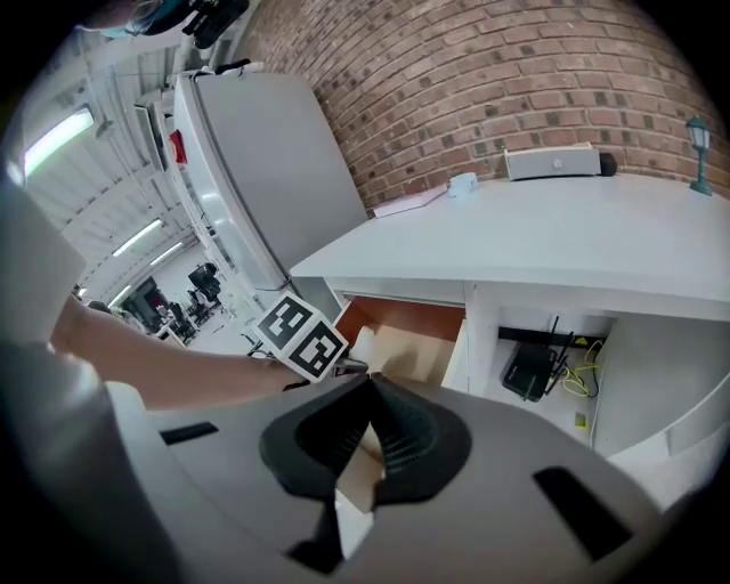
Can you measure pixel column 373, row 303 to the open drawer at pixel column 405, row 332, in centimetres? 11.0 centimetres
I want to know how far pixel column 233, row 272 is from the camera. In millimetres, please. 799 millimetres
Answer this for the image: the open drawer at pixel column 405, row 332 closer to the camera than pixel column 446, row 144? yes
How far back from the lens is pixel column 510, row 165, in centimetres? 29.9 centimetres
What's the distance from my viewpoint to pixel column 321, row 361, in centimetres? 18.3 centimetres
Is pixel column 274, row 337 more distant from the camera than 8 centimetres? yes
